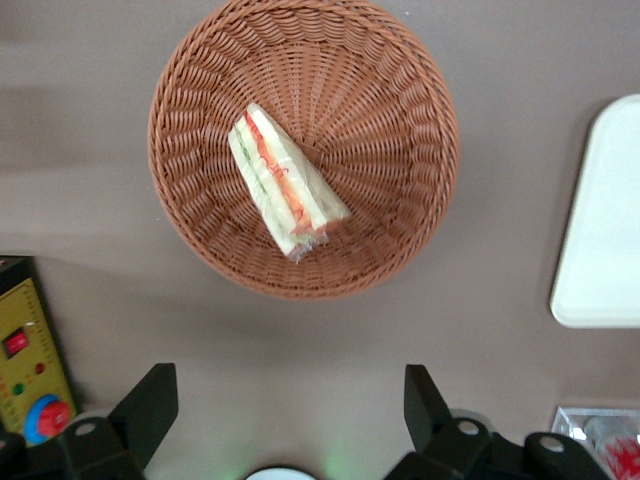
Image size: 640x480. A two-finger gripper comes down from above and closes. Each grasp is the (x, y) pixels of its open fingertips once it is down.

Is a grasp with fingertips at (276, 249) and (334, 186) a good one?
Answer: Yes

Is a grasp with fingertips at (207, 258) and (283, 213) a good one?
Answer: No

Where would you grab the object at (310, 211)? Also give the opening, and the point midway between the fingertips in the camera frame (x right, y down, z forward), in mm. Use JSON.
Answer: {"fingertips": [[258, 225], [318, 168]], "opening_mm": 75, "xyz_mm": [-31, -41, 337]}

